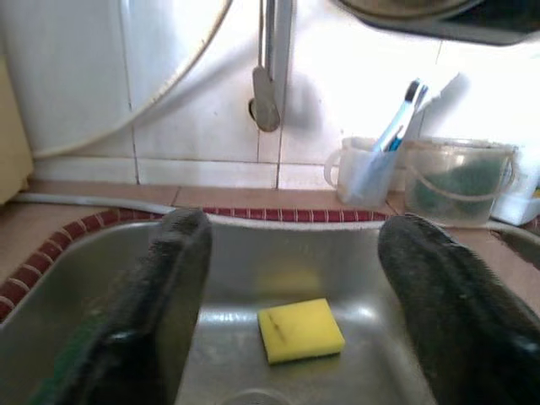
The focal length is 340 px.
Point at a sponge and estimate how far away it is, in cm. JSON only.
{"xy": [301, 330], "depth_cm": 41.6}
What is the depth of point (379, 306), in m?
0.442
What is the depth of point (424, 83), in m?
0.360
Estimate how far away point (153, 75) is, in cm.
40.1
